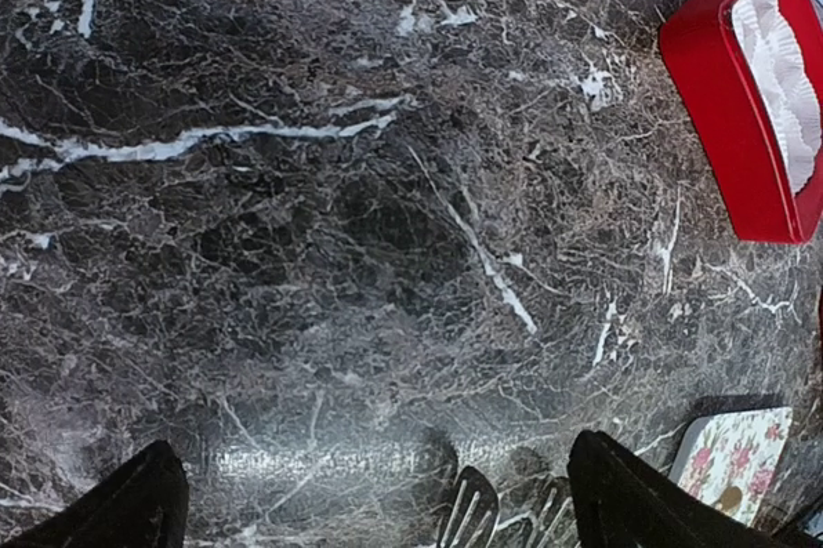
What's the distance from the claw tips to the red box near (x=707, y=65) (millimetres)? Leave out the unit.
Answer: 290
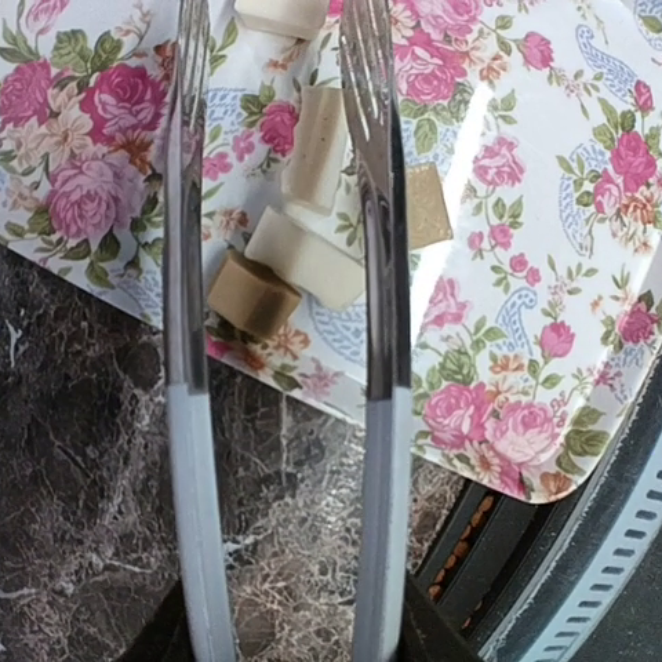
What's the distance from the claw tips to the floral tray near (x=570, y=120) (millimetres)? Leave out the unit.
Answer: 172
